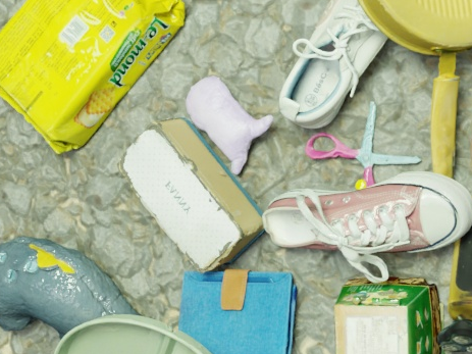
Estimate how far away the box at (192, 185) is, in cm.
105.3
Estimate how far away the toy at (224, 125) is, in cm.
105.5
